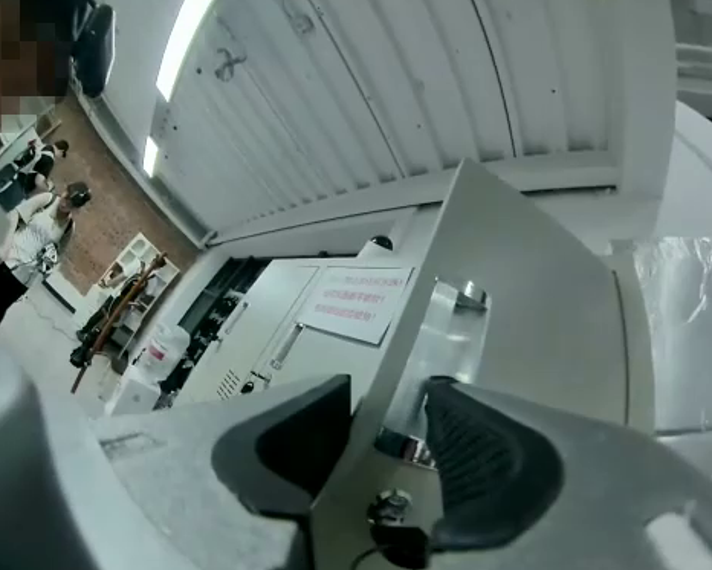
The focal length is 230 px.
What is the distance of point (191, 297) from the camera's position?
3592 mm

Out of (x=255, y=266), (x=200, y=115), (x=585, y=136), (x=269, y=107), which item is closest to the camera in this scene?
(x=585, y=136)

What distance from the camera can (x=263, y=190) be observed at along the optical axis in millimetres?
2395

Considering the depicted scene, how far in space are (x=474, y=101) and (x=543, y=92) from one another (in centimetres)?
34.7

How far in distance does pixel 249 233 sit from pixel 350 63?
8.324ft

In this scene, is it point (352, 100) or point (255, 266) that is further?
point (255, 266)

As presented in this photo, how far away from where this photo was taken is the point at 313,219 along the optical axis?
1.99 meters

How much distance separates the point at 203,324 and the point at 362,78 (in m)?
3.22

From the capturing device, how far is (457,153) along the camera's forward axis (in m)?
1.14

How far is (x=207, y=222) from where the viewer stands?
13.840 feet

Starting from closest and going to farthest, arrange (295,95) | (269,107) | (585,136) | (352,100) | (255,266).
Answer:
(585,136) → (352,100) → (295,95) → (269,107) → (255,266)

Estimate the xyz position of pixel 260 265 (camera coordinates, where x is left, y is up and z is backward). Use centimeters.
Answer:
(141.2, 27.6, -333.4)

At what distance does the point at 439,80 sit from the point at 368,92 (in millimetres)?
415

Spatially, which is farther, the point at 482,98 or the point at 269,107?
the point at 269,107

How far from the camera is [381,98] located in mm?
1076

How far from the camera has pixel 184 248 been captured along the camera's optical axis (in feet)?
13.64

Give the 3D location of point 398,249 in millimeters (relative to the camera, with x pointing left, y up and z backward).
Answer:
(-224, 189, -1213)

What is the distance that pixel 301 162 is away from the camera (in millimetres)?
1793

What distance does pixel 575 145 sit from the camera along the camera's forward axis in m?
0.73

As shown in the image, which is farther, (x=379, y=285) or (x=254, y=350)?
(x=254, y=350)

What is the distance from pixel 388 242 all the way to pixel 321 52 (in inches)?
51.75

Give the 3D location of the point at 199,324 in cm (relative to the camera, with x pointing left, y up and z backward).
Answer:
(208.9, -55.0, -284.9)

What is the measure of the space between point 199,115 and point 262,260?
6.633 ft
